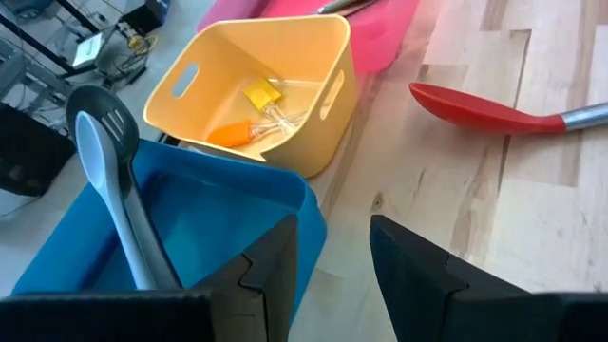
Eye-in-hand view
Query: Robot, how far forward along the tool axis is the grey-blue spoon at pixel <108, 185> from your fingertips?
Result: Close to 16.6 cm.
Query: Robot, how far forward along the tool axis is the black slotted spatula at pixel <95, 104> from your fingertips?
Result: Close to 23.8 cm.
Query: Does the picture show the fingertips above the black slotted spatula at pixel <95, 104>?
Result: No.
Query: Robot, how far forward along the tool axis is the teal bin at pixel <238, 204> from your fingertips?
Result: Close to 18.5 cm.
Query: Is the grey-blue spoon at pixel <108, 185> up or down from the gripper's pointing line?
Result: Go down.
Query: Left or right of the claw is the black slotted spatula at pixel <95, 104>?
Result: Pretty sure it's left.
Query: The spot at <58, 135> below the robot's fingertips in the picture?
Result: No.
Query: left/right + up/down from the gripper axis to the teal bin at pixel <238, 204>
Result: Move the gripper 7.9 cm to the left and 8.0 cm down.
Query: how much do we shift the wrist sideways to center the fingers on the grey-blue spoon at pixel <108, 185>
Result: Best guess: 19.5 cm to the left.
